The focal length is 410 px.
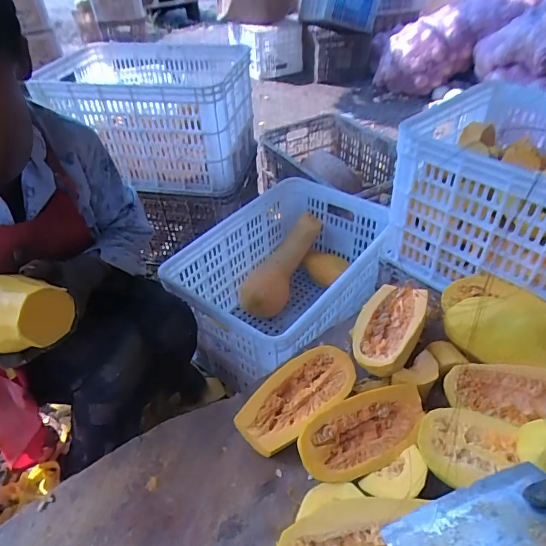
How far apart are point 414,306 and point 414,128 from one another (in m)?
0.343

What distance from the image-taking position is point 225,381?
1028 millimetres

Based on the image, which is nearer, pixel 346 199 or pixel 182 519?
pixel 182 519

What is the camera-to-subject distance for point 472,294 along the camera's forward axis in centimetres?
71.3

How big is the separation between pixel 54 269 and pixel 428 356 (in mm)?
587

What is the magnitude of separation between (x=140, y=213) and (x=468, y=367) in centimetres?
64.0

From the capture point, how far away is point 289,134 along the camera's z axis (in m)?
1.572

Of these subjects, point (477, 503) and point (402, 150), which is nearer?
point (477, 503)

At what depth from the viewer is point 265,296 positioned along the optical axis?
3.945ft

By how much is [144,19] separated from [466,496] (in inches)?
112.48

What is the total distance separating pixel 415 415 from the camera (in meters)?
0.587

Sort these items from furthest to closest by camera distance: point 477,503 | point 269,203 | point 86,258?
point 269,203, point 86,258, point 477,503

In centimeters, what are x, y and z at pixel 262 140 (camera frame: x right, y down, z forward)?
(-3.6, -46.5, 145.1)

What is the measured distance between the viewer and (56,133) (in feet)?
2.122

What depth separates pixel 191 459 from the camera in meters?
0.593

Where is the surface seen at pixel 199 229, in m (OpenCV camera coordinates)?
(-0.231, -0.137, 1.289)

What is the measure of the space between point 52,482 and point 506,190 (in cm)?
102.3

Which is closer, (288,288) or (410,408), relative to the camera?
(410,408)

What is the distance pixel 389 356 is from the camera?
624 millimetres

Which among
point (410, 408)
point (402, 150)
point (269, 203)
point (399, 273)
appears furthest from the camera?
point (269, 203)

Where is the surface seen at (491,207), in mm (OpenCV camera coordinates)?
(364, -110, 688)

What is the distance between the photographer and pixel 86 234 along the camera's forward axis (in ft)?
2.463

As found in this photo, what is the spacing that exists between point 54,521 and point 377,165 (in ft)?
4.657
